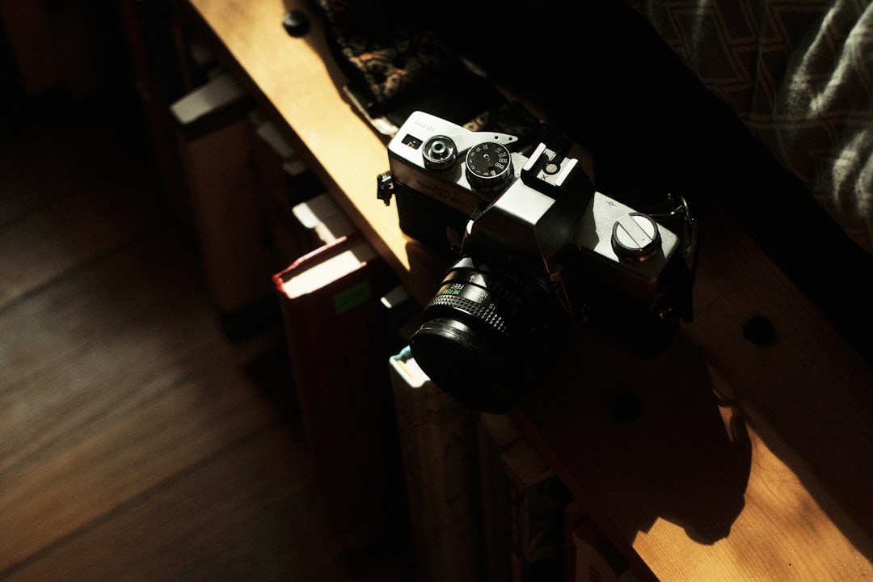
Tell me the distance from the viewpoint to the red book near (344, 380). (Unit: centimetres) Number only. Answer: 85.8
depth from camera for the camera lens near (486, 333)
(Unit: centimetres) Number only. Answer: 68.4
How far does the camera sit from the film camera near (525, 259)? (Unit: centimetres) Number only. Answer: 69.3
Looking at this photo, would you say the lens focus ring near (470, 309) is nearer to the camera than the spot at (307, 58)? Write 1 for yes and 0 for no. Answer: 1
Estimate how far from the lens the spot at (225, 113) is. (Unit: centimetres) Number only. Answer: 90.1
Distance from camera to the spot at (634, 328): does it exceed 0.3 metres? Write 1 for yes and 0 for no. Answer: 1
